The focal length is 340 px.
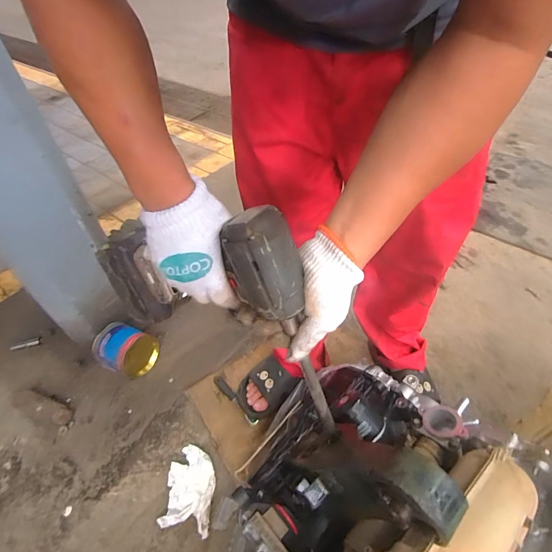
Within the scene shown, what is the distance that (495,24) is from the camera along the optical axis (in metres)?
0.246

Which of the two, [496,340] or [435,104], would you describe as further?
[496,340]

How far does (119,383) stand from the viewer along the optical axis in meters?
0.905

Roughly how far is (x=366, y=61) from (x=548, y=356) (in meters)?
0.929

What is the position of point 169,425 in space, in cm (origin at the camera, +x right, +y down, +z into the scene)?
(-25.3, 35.5, 81.8)

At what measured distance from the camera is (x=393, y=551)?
36.7 centimetres

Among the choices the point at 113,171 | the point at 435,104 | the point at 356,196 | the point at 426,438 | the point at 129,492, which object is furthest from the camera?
the point at 113,171

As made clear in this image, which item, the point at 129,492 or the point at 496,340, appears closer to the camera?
the point at 129,492

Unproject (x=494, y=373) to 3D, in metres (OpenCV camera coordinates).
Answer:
(0.576, 0.258, 0.909)

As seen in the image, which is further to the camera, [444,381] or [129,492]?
[444,381]

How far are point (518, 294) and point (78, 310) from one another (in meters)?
1.280

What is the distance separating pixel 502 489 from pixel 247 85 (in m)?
0.593

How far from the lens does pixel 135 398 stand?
0.879m

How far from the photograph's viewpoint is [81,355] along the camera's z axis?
37.82 inches

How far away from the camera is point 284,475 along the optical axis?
56.1cm

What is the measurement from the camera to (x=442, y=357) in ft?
3.137

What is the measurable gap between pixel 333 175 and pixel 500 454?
18.02 inches

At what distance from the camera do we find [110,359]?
855 mm

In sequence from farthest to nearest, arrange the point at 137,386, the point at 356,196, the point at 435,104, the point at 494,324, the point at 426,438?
the point at 494,324
the point at 137,386
the point at 426,438
the point at 356,196
the point at 435,104

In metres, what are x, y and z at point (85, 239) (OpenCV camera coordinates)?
(-0.448, -0.085, 0.812)

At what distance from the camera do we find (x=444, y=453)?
1.643 feet

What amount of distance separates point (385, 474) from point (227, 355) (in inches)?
25.82

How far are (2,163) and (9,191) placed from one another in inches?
1.93
